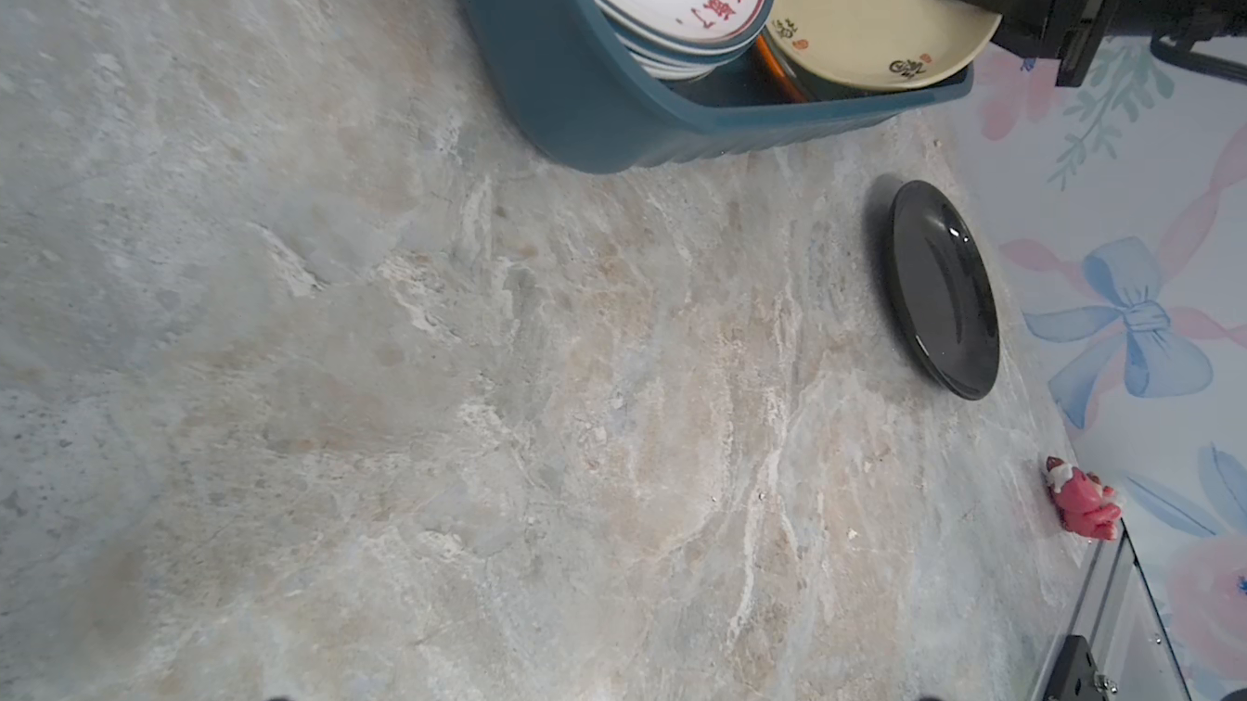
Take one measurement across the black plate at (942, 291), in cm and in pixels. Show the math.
Physical size ≈ 14.9 cm
Edge pixels: (898, 189), (982, 398)
Size in the image = √((982 - 898)² + (398 - 189)²) = 225 px
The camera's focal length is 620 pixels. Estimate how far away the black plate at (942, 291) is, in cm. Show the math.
Depth = focal length × physical size / size in the image = 620 × 14.9 / 225 = 41.1 cm
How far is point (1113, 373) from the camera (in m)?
0.589
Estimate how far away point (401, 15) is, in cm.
23.0
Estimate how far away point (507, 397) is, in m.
0.223
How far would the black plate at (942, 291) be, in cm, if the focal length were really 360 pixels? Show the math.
Depth = focal length × physical size / size in the image = 360 × 14.9 / 225 = 23.8 cm
